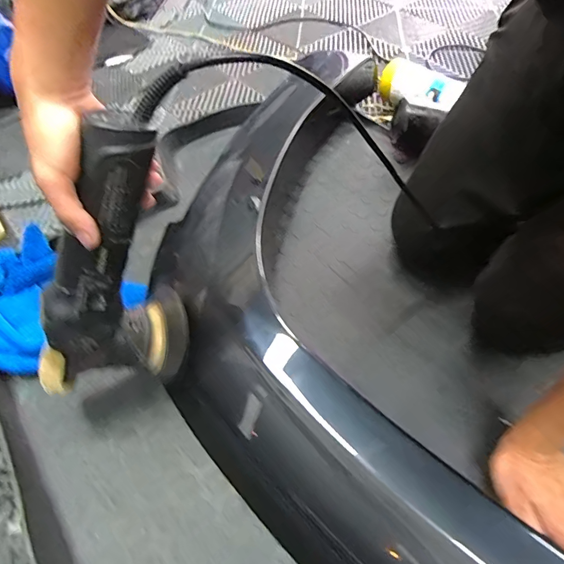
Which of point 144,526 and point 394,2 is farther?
point 394,2

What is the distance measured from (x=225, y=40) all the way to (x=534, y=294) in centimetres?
103.6

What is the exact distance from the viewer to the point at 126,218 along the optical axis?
1.223 ft

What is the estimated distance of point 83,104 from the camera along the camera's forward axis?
1.127 ft

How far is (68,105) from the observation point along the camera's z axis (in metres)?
0.334

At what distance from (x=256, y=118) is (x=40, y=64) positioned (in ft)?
1.587

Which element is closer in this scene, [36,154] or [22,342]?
[36,154]

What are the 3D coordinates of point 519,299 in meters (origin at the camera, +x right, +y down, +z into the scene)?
(0.271, 0.020, 0.458)

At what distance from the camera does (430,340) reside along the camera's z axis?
54.6 cm

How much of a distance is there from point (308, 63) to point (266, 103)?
0.146 metres

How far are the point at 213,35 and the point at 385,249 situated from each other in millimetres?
856

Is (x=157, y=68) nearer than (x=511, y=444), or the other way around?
(x=511, y=444)

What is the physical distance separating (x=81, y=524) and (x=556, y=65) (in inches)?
26.86

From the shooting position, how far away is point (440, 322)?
1.821ft

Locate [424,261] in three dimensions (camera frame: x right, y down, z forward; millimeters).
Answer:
(212, -30, 601)

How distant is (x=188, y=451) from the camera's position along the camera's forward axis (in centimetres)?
47.6

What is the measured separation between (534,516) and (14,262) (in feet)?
2.347

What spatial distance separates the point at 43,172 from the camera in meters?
0.323

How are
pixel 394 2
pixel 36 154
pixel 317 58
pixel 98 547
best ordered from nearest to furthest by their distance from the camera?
pixel 36 154, pixel 98 547, pixel 317 58, pixel 394 2

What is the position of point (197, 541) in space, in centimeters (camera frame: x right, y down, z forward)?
(-8.7, 26.9, 41.4)

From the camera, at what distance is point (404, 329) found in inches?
21.95

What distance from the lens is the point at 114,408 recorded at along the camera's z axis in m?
0.511

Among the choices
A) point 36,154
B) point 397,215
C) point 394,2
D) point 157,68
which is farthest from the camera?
point 394,2
